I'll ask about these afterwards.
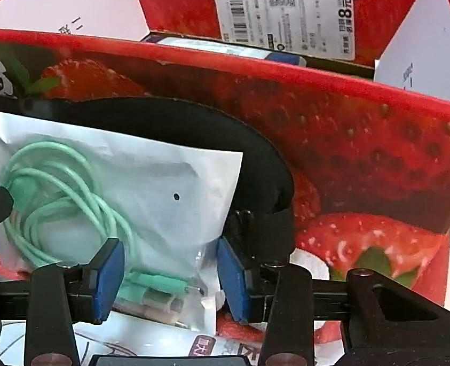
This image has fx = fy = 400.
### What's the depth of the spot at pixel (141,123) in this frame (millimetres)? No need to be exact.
149

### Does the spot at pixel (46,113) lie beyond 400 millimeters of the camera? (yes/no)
no

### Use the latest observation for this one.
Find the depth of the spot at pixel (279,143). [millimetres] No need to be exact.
148

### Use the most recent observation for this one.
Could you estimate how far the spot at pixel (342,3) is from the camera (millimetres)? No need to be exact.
298

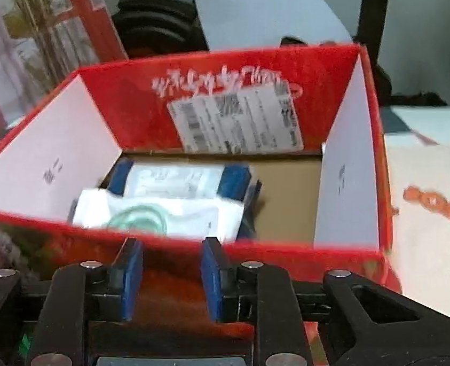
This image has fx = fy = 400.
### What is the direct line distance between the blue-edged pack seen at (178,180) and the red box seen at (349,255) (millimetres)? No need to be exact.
199

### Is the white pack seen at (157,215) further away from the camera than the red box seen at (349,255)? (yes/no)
yes

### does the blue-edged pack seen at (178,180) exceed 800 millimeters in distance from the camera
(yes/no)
no

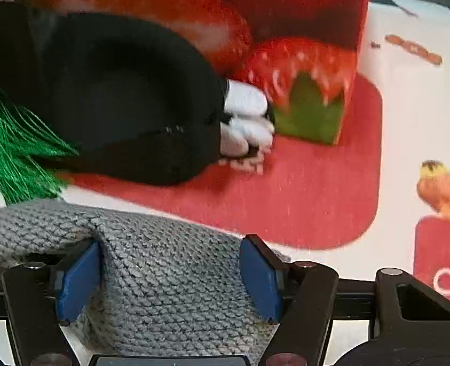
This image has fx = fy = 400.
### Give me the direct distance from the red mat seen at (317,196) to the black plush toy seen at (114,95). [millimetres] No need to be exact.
124

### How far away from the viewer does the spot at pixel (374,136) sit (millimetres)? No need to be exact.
250

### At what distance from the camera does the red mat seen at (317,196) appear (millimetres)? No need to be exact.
218

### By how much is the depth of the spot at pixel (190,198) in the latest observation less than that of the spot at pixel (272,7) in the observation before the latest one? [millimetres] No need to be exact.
647

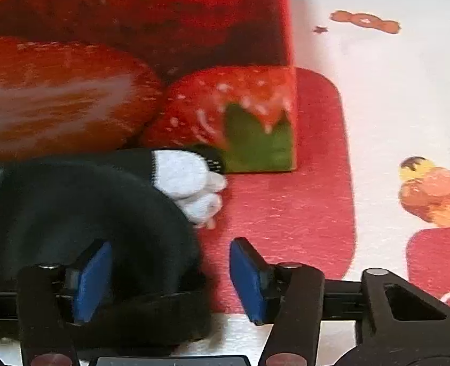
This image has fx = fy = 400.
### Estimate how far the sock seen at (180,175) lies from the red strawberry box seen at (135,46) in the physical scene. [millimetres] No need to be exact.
61

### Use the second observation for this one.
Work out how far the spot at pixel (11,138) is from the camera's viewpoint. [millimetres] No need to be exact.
318

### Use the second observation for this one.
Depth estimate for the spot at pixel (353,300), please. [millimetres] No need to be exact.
87

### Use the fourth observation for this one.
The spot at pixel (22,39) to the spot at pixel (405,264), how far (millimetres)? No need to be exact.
201

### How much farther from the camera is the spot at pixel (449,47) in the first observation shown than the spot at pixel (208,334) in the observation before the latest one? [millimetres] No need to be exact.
51

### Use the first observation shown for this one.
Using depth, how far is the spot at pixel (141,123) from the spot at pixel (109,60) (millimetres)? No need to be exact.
31

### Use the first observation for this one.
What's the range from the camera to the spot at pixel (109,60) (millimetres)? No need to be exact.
152

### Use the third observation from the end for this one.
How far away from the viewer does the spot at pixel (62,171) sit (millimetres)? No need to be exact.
370

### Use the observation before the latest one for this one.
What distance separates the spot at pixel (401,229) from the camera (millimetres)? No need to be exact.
201

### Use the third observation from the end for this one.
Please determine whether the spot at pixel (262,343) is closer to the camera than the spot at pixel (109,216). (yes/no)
yes

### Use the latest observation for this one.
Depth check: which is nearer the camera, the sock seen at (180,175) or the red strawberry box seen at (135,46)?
red strawberry box

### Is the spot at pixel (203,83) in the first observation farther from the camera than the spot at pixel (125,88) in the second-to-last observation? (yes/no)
no

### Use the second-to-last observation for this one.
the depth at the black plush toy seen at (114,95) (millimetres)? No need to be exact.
204

